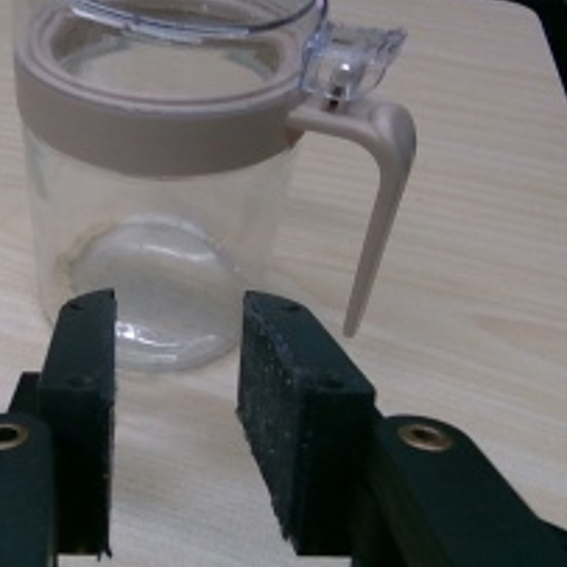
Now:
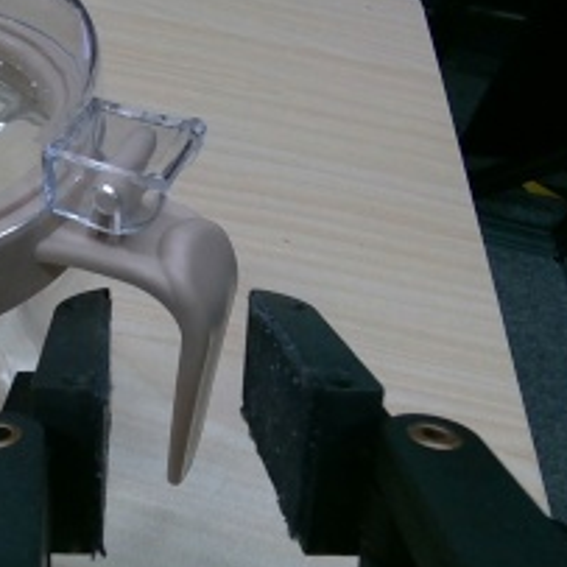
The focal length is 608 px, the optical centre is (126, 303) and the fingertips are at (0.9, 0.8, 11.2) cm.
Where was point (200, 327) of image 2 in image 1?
[396, 168]
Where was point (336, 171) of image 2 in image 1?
[461, 150]
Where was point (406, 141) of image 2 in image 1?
[527, 128]
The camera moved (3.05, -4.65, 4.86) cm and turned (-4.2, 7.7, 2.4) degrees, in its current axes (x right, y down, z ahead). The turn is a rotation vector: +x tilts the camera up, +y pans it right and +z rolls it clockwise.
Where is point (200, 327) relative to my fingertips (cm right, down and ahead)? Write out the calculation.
Same point in image 1: (396, 168)
Lens distortion: small
With the camera's turn undone = (396, 168) rotated by (4.2, -7.7, -2.4) degrees = (301, 119)
Parallax in y = 119 − 327 = -208 px
Pixels from centre = 119 − 303 = -184 px
Depth = (focal length × move down − pixels from centre × move ahead) ÷ parallax = (608 × (-4.65) − (-184) × 4.86) ÷ (-208) = (-2827.2 − (-894.24)) ÷ (-208) = -1932.96 ÷ (-208) = 9.3 cm
Right of the camera = (x − centre x) × depth ÷ focal length = (200 − 126) × 9.3 ÷ 608 = 1.1 cm
Down from the camera = (y − centre y) × depth ÷ focal length = (327 − 303) × 9.3 ÷ 608 = 0.4 cm
From the fingertips = (right, down, depth) − fingertips = (1.1, 0.4, 9.3) − (0.9, 0.8, 11.2) = (0.2, -0.4, -1.9) cm
Between the fingers? maybe
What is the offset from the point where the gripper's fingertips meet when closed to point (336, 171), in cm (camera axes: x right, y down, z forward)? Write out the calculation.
Same point in image 1: (461, 150)
Lens distortion: small
With the camera's turn undone = (461, 150) rotated by (4.2, -7.7, -2.4) degrees = (360, 101)
Parallax in y = 101 − 171 = -70 px
Pixels from centre = 101 − 303 = -202 px
Depth = (focal length × move down − pixels from centre × move ahead) ÷ parallax = (608 × (-4.65) − (-202) × 4.86) ÷ (-70) = (-2827.2 − (-981.72)) ÷ (-70) = -1845.48 ÷ (-70) = 26.4 cm
Right of the camera = (x − centre x) × depth ÷ focal length = (336 − 126) × 26.4 ÷ 608 = 9.1 cm
Down from the camera = (y − centre y) × depth ÷ focal length = (171 − 303) × 26.4 ÷ 608 = -5.7 cm
From the fingertips = (right, down, depth) − fingertips = (9.1, -5.7, 26.4) − (0.9, 0.8, 11.2) = (8.2, -6.5, 15.2) cm
Between the fingers? no
